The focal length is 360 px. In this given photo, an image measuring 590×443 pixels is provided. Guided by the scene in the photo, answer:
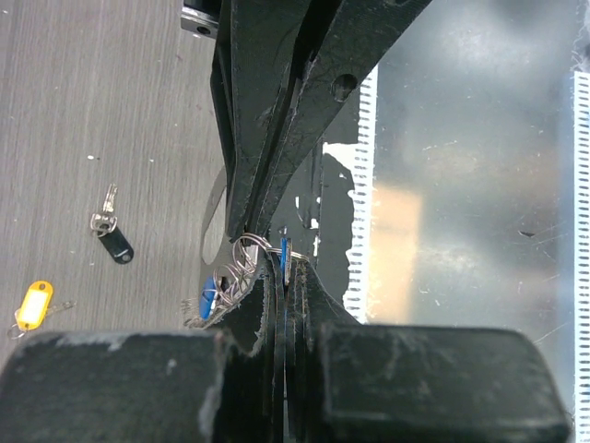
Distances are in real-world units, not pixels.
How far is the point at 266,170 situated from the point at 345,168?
1.075 feet

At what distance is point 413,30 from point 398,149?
0.170m

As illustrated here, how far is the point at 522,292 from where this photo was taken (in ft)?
1.658

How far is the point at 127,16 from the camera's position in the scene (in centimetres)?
40.5

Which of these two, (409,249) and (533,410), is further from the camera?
(409,249)

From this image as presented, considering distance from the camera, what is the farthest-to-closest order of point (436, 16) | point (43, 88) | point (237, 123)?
point (436, 16) > point (43, 88) > point (237, 123)

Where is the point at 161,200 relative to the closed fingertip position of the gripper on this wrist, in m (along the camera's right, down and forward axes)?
(-0.145, -0.043, 0.250)

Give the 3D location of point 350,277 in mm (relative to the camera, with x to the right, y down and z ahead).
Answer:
(67, 66, 444)

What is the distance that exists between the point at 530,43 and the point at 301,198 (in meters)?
0.438

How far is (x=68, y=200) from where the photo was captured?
0.376 metres

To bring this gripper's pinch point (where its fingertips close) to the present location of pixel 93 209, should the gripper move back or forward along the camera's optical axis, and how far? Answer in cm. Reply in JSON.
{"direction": "forward", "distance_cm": 23.3}

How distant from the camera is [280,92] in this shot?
0.117 m

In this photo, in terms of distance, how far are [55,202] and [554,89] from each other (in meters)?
0.694

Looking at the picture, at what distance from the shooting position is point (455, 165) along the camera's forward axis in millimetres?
494

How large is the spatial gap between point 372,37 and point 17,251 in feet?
1.336

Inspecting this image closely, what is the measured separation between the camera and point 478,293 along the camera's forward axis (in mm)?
488

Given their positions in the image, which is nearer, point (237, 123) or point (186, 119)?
point (237, 123)

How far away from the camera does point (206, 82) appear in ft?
1.382

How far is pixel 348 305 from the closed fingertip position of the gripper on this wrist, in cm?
31.1

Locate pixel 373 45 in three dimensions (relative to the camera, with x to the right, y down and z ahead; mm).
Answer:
(23, -52, 104)

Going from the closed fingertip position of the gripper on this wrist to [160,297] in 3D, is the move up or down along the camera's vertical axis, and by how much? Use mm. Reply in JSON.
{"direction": "down", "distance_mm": 62}

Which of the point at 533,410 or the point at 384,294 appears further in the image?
the point at 384,294

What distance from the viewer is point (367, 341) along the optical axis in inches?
1.33

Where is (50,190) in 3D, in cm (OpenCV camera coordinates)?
(-25.6, -3.4, 37.3)

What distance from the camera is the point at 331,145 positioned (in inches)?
17.74

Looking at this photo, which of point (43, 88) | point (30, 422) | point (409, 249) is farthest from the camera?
point (409, 249)

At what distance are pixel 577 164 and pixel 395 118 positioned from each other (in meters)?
0.313
